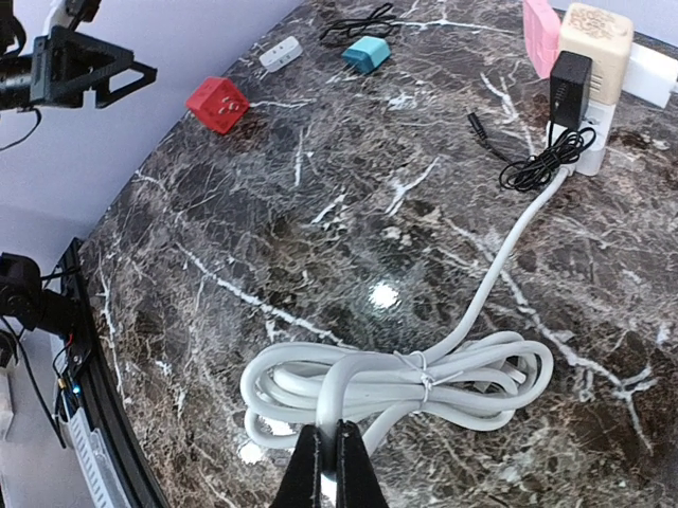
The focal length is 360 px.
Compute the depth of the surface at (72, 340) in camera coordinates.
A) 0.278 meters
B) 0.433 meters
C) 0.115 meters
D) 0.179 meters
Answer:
B
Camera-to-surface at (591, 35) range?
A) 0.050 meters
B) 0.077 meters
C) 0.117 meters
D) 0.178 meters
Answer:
D
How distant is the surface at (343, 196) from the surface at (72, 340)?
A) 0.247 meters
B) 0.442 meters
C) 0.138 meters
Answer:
B
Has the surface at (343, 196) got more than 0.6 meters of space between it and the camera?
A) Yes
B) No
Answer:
B
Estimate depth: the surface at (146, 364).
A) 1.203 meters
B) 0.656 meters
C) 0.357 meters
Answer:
C
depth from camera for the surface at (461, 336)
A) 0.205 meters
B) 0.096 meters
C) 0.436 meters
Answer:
A
